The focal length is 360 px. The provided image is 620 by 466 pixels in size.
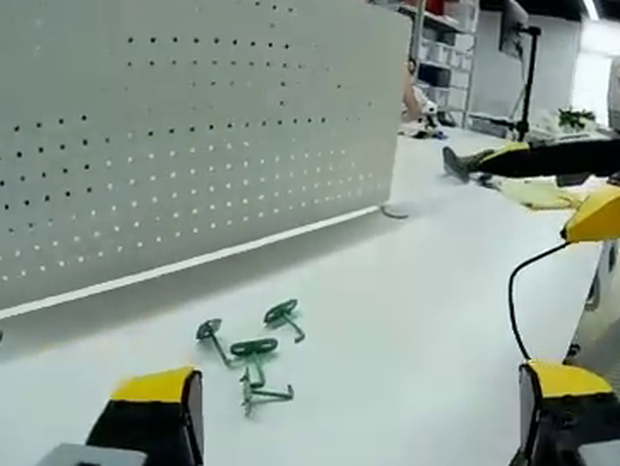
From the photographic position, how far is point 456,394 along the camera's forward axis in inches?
11.26

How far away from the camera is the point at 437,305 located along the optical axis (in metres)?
0.413

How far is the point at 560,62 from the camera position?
159.78 inches

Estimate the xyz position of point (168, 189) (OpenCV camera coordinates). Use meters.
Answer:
(-0.170, -0.049, 0.407)

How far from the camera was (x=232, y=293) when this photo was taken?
420 millimetres

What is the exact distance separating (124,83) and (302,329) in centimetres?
32.0

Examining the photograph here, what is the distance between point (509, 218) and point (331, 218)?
0.393 m

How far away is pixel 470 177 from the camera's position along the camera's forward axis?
0.935 metres

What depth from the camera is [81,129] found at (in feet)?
1.023

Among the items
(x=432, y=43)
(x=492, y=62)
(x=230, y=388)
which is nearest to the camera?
(x=230, y=388)

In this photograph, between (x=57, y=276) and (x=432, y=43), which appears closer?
(x=57, y=276)

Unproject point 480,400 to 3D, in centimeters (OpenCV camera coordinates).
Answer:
(14.8, 15.5, 27.7)

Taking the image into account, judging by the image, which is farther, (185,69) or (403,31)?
(403,31)

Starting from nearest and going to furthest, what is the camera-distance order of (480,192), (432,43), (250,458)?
(250,458)
(480,192)
(432,43)

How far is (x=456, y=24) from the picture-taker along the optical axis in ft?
12.000

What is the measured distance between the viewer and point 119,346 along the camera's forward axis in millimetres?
316

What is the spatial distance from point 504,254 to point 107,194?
581 mm

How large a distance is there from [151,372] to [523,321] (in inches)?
16.21

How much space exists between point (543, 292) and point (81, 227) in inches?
23.56

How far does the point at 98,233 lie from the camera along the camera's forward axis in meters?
0.368

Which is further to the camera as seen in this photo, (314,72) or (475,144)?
(475,144)

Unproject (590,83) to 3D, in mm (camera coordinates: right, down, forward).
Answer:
(4111, -2172, 3828)

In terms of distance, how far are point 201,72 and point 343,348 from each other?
33.7 cm
